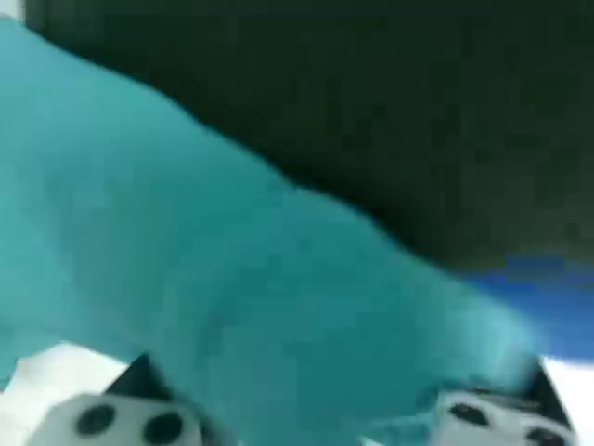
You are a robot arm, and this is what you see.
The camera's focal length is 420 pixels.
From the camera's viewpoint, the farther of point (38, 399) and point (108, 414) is point (38, 399).
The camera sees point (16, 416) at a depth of seventeen centimetres.
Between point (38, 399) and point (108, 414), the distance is twelve centimetres.
